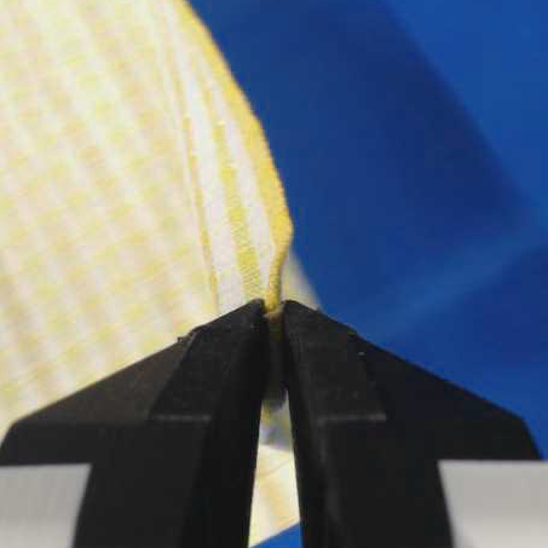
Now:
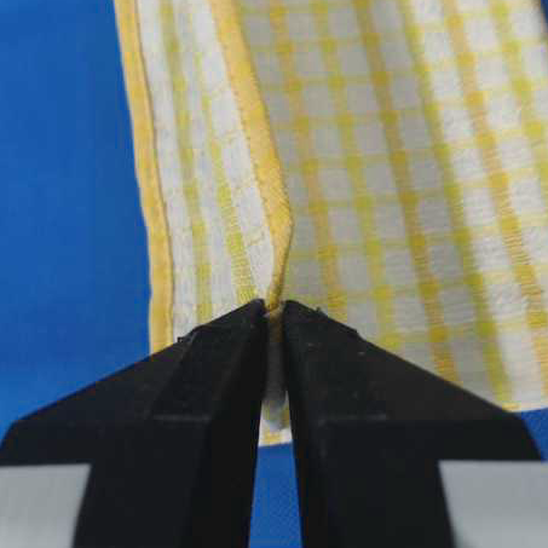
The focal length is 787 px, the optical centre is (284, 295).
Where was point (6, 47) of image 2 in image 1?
out of view
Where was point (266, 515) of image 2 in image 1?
out of view
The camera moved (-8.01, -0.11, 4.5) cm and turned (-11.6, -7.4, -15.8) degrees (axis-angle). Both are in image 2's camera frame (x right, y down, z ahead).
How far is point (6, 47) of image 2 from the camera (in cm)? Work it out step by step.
Match in image 1: out of view, so can't triangulate
Estimated depth ≈ 28.0 cm
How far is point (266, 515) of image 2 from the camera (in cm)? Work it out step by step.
Match in image 1: out of view, so can't triangulate
Estimated depth ≈ 22.3 cm
